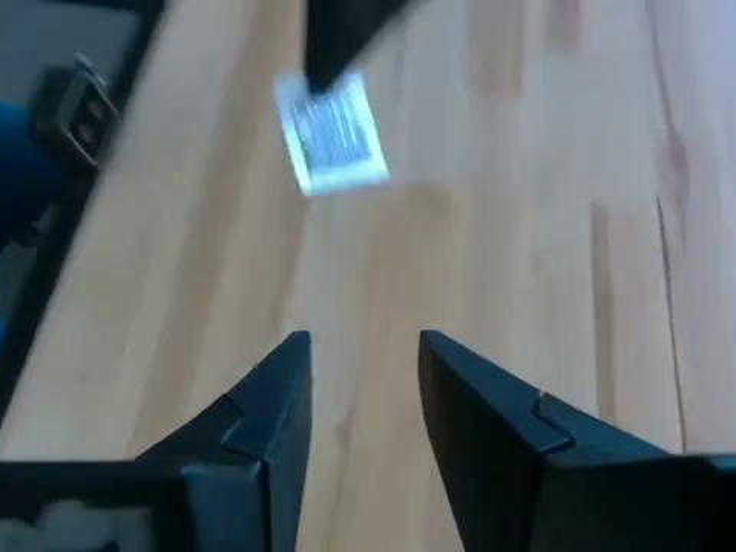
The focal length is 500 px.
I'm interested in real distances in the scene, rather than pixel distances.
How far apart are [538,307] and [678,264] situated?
9.5 cm

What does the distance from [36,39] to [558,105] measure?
1684 mm

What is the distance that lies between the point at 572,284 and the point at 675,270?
2.58 inches

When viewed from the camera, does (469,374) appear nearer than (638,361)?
Yes

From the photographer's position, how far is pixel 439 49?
37.6cm

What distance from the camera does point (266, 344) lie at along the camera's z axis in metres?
0.281

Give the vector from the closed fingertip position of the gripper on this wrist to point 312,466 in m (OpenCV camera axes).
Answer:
(-0.031, 0.081, 0.149)

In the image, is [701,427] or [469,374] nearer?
[469,374]

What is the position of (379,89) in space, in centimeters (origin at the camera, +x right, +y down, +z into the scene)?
(0.8, -13.3, 35.7)

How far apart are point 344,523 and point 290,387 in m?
0.203

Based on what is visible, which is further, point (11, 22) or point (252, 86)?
point (11, 22)

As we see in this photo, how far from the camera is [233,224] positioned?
1.011ft

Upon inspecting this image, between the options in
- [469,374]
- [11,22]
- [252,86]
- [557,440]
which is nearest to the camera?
[557,440]

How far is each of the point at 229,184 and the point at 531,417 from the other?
0.284 meters

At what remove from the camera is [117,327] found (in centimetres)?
27.8

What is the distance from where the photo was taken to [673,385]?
0.290 m

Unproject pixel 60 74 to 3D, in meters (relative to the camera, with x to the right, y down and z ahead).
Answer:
(-0.181, -0.119, 0.278)

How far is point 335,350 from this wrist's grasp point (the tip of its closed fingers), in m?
0.176

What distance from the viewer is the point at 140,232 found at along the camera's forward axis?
30.2 centimetres

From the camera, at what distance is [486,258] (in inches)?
12.27

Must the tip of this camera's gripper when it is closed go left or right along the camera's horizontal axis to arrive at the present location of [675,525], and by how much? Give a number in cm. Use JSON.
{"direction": "right", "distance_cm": 2.3}

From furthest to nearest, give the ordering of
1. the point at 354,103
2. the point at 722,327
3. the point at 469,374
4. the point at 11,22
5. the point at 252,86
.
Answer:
the point at 11,22 → the point at 252,86 → the point at 722,327 → the point at 354,103 → the point at 469,374

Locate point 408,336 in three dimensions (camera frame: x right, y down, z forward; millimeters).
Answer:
(23, 34, 289)

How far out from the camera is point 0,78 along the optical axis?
1371mm

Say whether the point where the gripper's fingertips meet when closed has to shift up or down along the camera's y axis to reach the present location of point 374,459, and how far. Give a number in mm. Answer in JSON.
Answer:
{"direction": "down", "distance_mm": 78}

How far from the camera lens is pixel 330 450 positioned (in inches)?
10.33
